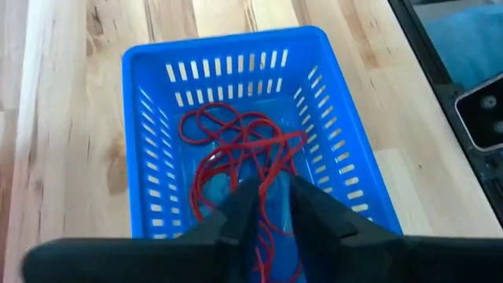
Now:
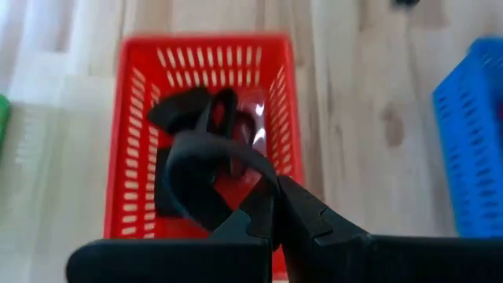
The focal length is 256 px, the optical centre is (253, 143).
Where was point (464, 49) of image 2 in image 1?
hidden
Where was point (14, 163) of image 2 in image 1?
out of view
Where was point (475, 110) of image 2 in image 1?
[140, 134]
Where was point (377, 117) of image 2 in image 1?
[98, 157]
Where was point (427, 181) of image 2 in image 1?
hidden
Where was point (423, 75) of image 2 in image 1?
hidden
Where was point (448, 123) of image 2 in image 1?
[169, 151]
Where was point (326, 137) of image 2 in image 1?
[20, 200]
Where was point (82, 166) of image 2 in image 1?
out of view
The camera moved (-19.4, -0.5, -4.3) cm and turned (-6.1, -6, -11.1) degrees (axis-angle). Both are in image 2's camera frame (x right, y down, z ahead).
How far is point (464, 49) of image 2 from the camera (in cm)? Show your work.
In image 1: hidden, so can't triangulate
Depth ≈ 24.1 cm
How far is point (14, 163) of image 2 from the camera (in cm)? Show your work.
In image 1: out of view, so can't triangulate
Depth ≈ 20.5 cm
